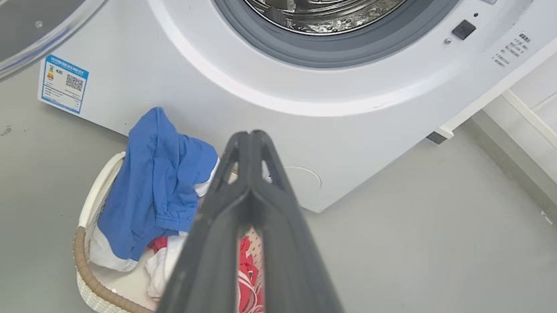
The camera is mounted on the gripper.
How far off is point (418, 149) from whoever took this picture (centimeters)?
126.8
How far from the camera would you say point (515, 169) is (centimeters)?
167.5
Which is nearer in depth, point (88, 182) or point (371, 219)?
point (88, 182)
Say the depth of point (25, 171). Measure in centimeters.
49.0
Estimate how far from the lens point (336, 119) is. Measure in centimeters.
53.8
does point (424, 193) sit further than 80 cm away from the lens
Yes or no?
yes
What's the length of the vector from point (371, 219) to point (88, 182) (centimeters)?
66.8
